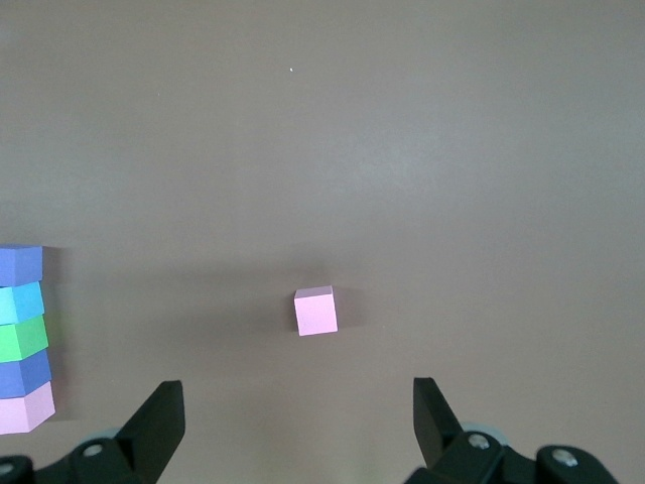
Query: How far ahead of the fingertips, along the gripper's axis, is the pink block at pixel 314,301?
Result: approximately 43.4 cm
Query: Determine whether the gripper is lined up with the pink block at pixel 314,301 to a tolerance of 3.6 cm. Answer yes or no.
Result: no
